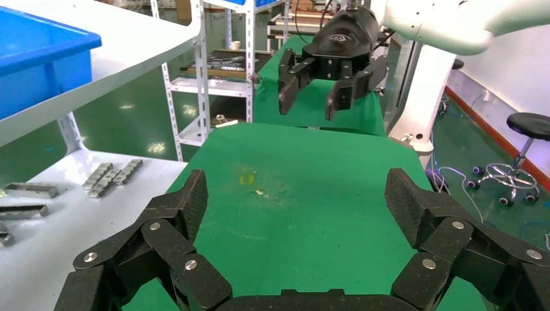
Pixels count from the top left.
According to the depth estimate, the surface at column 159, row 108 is 10.0 feet from the camera.
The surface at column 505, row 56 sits 9.5 feet from the camera.
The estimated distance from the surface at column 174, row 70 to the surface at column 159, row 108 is 3.0 feet.
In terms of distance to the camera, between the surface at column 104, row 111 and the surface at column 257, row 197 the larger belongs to the surface at column 104, row 111.
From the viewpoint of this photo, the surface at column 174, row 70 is 12.3 feet away.
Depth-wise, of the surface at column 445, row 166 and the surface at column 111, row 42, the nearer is the surface at column 111, row 42.
